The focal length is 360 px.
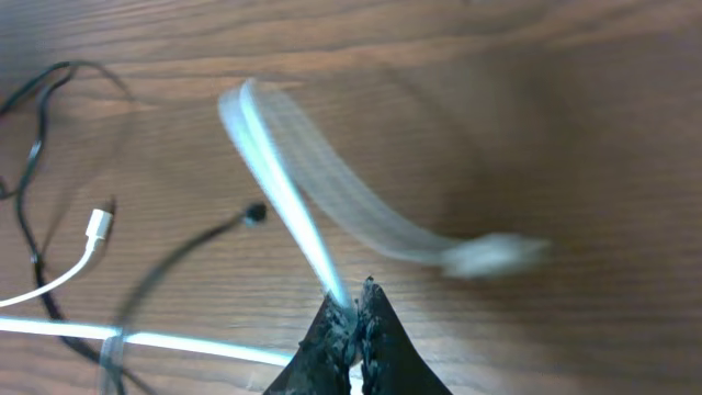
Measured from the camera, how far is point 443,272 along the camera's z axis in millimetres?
180

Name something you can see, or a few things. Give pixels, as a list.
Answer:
- black cable (250,213)

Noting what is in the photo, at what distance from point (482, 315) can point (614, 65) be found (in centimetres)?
14.7

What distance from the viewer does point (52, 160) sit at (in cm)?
25.3

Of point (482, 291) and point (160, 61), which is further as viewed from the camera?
point (160, 61)

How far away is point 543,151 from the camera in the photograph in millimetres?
182

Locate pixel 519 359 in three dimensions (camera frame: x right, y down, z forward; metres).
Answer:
(0.080, 0.076, 0.165)

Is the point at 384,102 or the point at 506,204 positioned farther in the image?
the point at 384,102

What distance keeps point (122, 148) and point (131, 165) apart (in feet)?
0.051

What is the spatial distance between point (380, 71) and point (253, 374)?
7.28 inches

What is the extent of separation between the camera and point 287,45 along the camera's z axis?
0.231 m

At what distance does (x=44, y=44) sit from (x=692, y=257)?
1.449 feet

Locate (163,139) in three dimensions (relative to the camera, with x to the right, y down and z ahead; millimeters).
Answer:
(-122, -37, 236)

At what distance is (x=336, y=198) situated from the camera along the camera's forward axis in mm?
201

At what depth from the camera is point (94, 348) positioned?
21.4 cm

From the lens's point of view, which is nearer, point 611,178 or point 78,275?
point 611,178

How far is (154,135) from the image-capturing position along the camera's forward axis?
238 mm

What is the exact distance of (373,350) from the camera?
0.063 metres
